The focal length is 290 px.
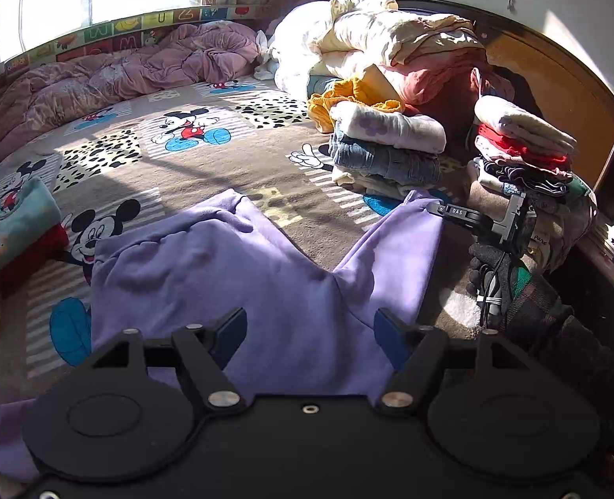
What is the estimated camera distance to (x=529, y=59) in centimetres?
68.4

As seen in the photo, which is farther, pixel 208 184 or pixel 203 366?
pixel 208 184

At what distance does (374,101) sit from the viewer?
63.4 cm

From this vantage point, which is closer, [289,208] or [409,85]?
[289,208]

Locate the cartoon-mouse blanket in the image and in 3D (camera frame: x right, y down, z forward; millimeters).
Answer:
(125,177), at (-427, -167, 578)

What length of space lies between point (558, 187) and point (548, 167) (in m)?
0.045

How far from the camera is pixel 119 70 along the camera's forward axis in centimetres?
99.5

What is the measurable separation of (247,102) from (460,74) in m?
0.757

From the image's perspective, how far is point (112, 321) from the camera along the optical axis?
32.0cm

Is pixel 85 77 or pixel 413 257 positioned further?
pixel 85 77

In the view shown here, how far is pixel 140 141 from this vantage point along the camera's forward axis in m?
0.720

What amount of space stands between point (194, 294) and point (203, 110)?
79.1 centimetres

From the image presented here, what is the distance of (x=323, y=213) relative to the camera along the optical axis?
537mm

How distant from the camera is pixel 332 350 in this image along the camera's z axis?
1.126 feet

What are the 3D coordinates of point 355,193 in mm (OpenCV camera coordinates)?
(101, -118, 600)

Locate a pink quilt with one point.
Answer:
(113, 82)

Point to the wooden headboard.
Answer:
[554, 78]

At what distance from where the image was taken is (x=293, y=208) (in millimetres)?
539

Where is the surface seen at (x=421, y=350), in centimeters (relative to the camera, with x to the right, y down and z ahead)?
(3.5, 3.1, 8.2)

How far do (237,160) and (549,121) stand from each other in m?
1.088
